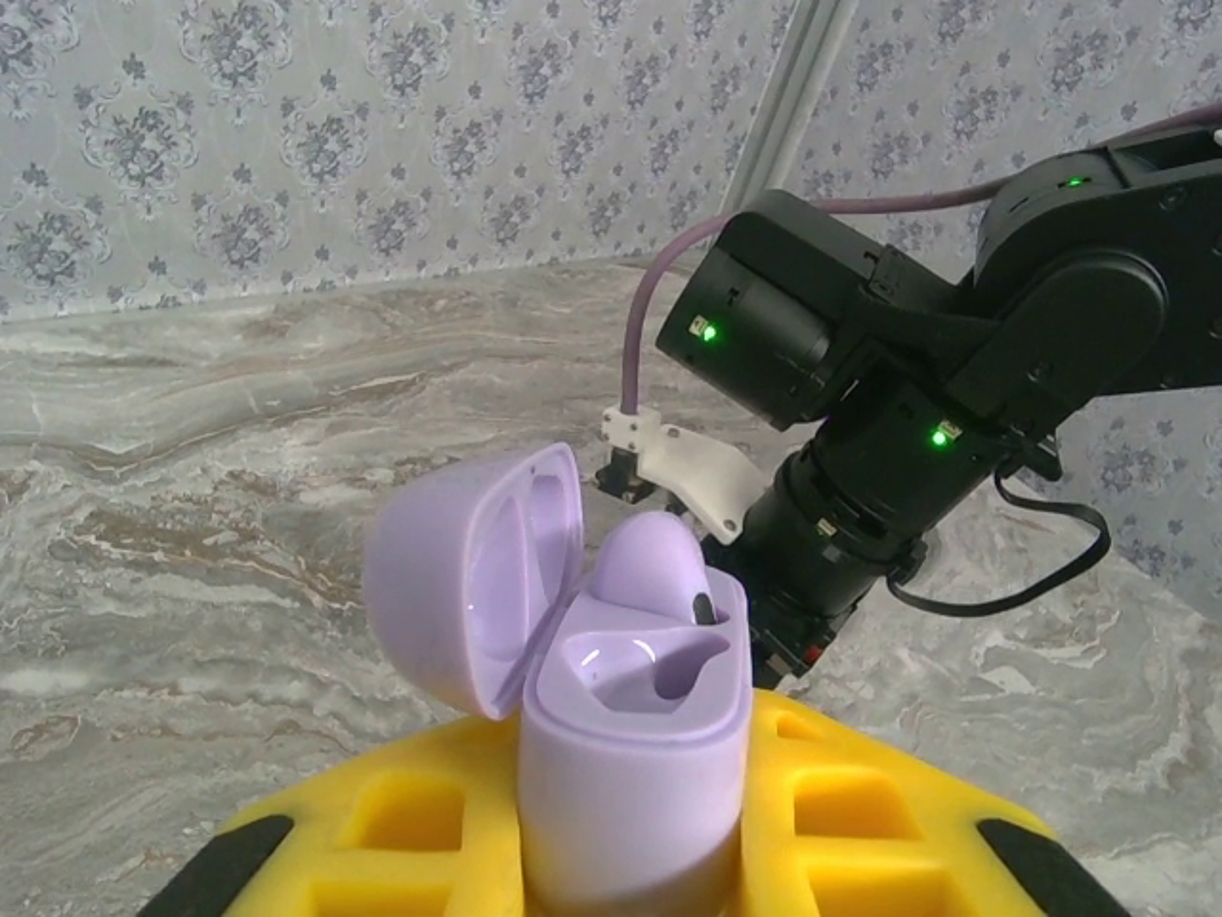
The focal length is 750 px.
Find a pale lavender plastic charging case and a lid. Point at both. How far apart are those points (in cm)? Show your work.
Pale lavender plastic charging case: at (489, 619), depth ≈ 6.8 cm
Lid: at (472, 553), depth ≈ 6.4 cm
Gap in the image plane ≈ 0.7 cm
Depth gap = 6.8 - 6.4 = 0.4 cm
Distance = sqrt(gap in the image plane^2 + depth gap^2) = sqrt(0.7^2 + 0.4^2) = 0.8 cm
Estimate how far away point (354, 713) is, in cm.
33.1
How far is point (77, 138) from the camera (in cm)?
43.8
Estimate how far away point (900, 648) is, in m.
0.456
